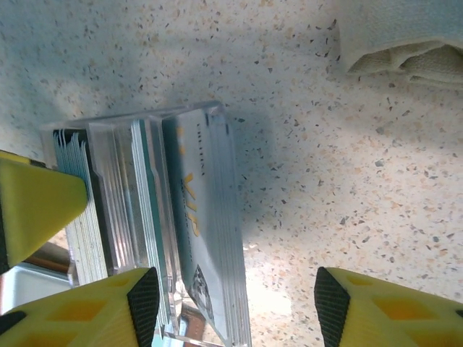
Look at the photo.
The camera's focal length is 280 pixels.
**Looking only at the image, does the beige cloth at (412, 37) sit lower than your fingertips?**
No

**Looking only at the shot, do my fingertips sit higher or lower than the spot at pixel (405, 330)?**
Higher

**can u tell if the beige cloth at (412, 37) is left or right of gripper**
Right

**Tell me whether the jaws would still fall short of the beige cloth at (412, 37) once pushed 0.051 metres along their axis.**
No

